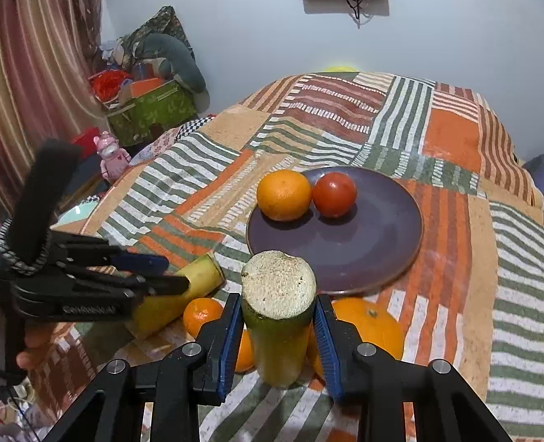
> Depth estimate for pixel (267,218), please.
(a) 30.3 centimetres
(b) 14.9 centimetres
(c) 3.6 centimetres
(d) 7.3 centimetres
(a) 30.3 centimetres
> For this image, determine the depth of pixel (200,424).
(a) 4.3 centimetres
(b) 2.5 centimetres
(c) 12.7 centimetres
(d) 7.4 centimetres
(c) 12.7 centimetres
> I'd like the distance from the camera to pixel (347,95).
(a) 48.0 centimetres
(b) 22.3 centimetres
(a) 48.0 centimetres
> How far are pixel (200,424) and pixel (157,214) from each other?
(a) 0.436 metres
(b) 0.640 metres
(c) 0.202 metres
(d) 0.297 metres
(d) 0.297 metres
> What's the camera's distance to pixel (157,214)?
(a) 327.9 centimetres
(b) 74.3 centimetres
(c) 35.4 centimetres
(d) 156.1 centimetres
(c) 35.4 centimetres
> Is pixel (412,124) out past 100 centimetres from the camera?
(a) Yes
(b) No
(b) No
